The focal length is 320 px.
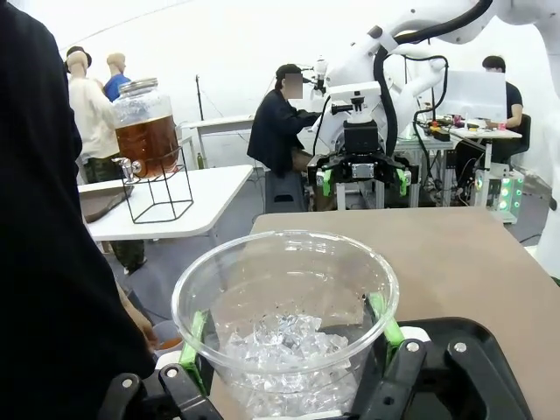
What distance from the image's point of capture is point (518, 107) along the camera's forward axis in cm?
230.4

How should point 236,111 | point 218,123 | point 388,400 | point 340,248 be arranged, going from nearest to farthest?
point 388,400, point 340,248, point 218,123, point 236,111

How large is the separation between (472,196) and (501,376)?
2658mm

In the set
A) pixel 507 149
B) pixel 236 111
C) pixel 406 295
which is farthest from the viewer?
pixel 236 111

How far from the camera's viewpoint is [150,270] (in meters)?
2.263

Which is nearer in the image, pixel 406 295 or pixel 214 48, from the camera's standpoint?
pixel 406 295

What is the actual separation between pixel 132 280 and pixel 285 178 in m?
1.403

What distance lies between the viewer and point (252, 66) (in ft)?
11.211

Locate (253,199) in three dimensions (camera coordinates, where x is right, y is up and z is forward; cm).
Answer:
(-35.6, 28.4, 330.9)

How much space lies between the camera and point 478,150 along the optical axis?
7.777 feet

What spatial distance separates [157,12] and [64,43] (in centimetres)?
159.3

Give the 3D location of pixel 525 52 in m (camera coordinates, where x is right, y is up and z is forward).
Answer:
(2.786, 2.042, 2.495)

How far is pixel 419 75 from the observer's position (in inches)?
77.78

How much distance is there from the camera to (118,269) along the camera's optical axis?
229.3 cm

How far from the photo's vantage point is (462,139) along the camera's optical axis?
2.542 metres

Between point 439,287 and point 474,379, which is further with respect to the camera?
point 439,287

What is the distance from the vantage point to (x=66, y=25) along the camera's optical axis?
3028 mm

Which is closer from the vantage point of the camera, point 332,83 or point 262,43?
point 332,83

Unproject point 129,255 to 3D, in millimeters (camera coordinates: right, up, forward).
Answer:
(-1178, -212, 2164)

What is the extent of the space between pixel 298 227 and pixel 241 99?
3314 mm

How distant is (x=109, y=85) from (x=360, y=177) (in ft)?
7.863

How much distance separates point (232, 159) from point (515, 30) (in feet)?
13.134

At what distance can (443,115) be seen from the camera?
2217 mm
